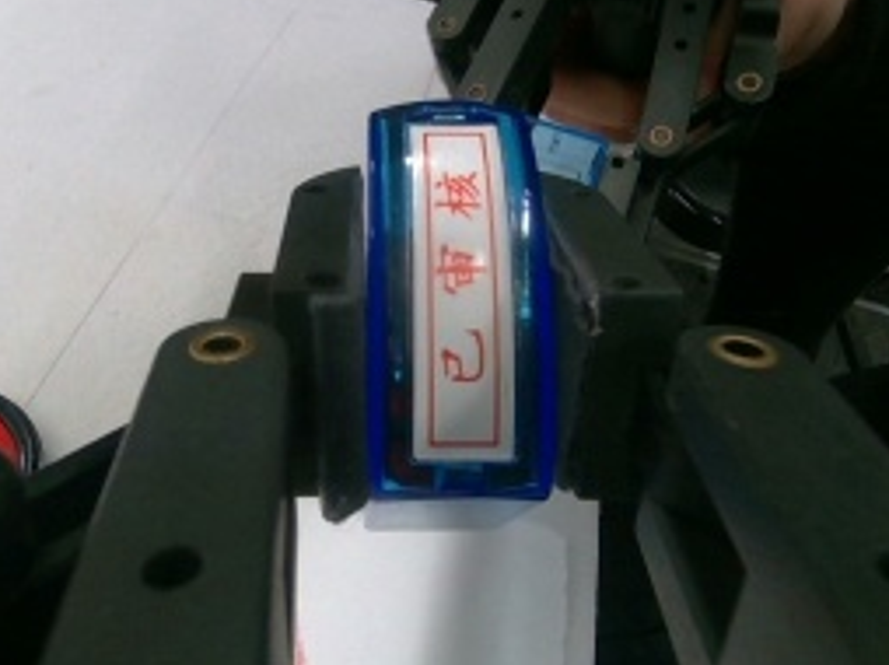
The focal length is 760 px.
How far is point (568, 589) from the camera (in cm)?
24.8
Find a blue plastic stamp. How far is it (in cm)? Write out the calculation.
Position in the image: (463, 435)
Edge pixels: (457, 102), (463, 494)
Size in pixels = √((463 − 457)² + (494 − 102)²) = 392 px
Actual size ≈ 5.3 cm
Distance from the camera = focal length × actual size ÷ size in pixels = 760 × 5.3 ÷ 392 = 10.3 cm
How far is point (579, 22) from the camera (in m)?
0.224
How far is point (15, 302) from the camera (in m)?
0.281
